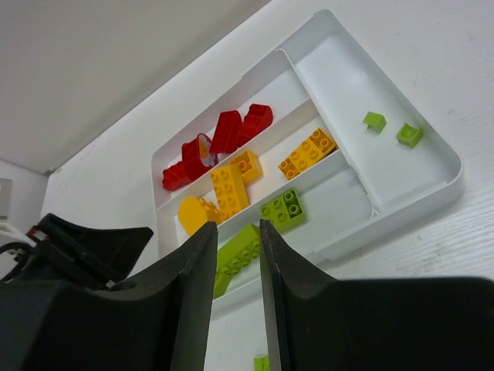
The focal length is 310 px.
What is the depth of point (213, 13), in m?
0.54
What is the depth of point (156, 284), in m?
0.07
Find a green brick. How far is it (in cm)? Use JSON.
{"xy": [285, 212], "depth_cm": 32.1}
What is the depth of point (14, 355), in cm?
3.0
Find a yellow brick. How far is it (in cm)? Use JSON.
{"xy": [248, 161], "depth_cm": 38.7}
